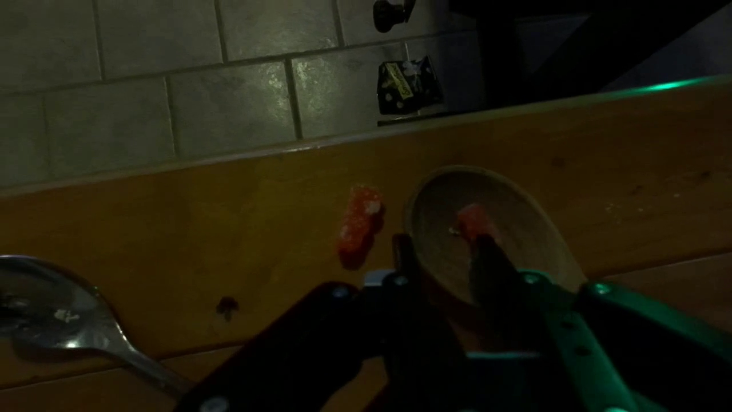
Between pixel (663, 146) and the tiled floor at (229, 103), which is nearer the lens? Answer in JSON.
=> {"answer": "pixel (663, 146)"}
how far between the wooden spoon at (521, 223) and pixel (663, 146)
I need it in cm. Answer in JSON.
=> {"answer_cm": 8.2}
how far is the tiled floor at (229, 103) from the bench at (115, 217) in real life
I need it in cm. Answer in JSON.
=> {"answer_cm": 99.6}
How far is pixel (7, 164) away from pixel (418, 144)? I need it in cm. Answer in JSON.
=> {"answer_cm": 131.2}
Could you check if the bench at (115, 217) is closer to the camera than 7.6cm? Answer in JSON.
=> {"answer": false}
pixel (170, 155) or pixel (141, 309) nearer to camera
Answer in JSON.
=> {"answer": "pixel (141, 309)"}
